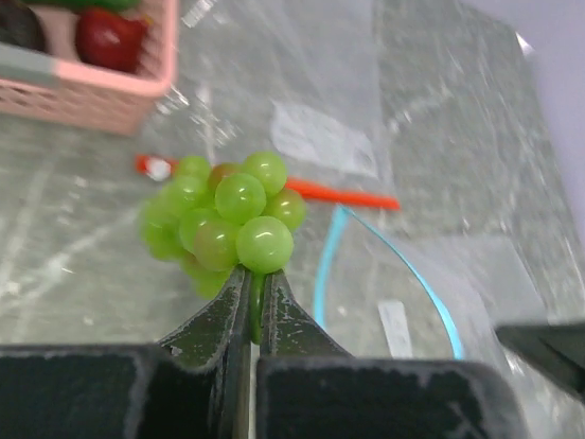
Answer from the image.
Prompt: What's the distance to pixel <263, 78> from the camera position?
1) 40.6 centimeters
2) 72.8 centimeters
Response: 1)

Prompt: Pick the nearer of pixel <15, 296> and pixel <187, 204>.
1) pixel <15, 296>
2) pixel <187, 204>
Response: 2)

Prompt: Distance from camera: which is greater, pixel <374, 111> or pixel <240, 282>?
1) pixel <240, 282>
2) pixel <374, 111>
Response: 2)

